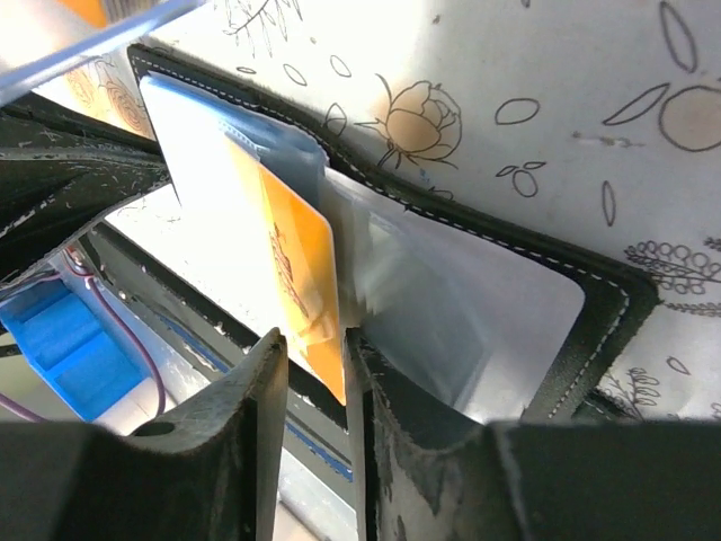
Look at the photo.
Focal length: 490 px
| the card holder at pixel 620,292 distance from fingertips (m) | 0.085 |
